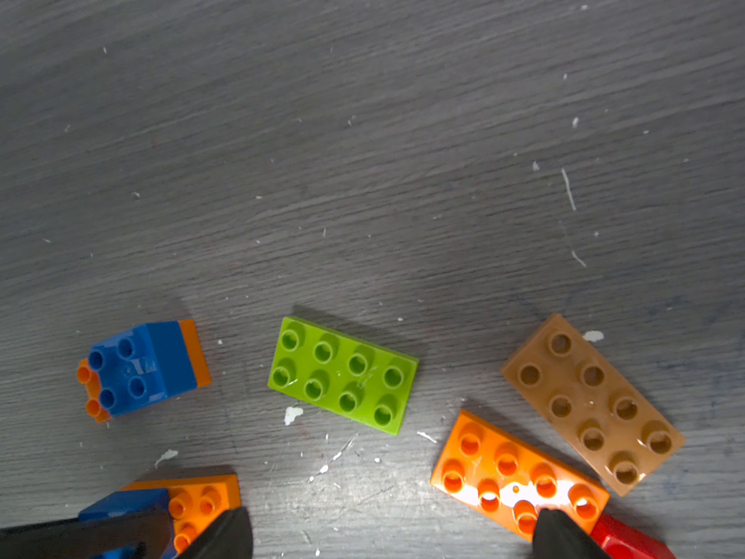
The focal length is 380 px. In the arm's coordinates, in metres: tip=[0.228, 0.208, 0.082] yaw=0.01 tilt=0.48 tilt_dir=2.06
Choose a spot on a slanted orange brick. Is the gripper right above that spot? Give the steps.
Slanted orange brick: at (492, 472)
Going straight down, the gripper lands at: (444, 430)
Error right in the image ≈ 0.020 m
Error up in the image ≈ -0.011 m
Image right, in the arm's axes = (cos(yaw), sin(yaw)) = (cos(0.01), sin(0.01)) = (1.000, 0.010)
Image up, in the arm's axes = (-sin(yaw), cos(yaw)) = (-0.010, 1.000)
Move = error right · image right + error up · image up = 0.020 · (1.000, 0.010) + (-0.011) · (-0.010, 1.000) = (0.020, -0.011) m
New position = tip + move = (0.228, 0.208) + (0.020, -0.011) = (0.248, 0.197) m
Distance to move = √(0.020² + (-0.011)²) = 0.023 m
Lined up (within 0.02 m)? 0.023 ≥ 0.02, so no
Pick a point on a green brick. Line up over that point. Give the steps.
Green brick: at (335, 372)
Going straight down, the gripper lands at: (444, 430)
Error right in the image ≈ -0.046 m
Error up in the image ≈ 0.023 m
Image right, in the arm's axes = (cos(yaw), sin(yaw)) = (cos(0.01), sin(0.01)) = (1.000, 0.010)
Image up, in the arm's axes = (-sin(yaw), cos(yaw)) = (-0.010, 1.000)
Move = error right · image right + error up · image up = -0.046 · (1.000, 0.010) + 0.023 · (-0.010, 1.000) = (-0.046, 0.023) m
New position = tip + move = (0.228, 0.208) + (-0.046, 0.023) = (0.182, 0.231) m
Distance to move = √((-0.046)² + 0.023²) = 0.051 m
Lined up before moving (within 0.02 m)? 0.051 ≥ 0.02, so no
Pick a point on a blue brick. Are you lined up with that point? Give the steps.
Blue brick: at (141, 362)
Going straight down, the gripper lands at: (444, 430)
Error right in the image ≈ -0.126 m
Error up in the image ≈ 0.027 m
Image right, in the arm's axes = (cos(yaw), sin(yaw)) = (cos(0.01), sin(0.01)) = (1.000, 0.010)
Image up, in the arm's axes = (-sin(yaw), cos(yaw)) = (-0.010, 1.000)
Move = error right · image right + error up · image up = -0.126 · (1.000, 0.010) + 0.027 · (-0.010, 1.000) = (-0.126, 0.026) m
New position = tip + move = (0.228, 0.208) + (-0.126, 0.026) = (0.102, 0.234) m
Distance to move = √((-0.126)² + 0.026²) = 0.129 m
Lined up (within 0.02 m)? 0.129 ≥ 0.02, so no
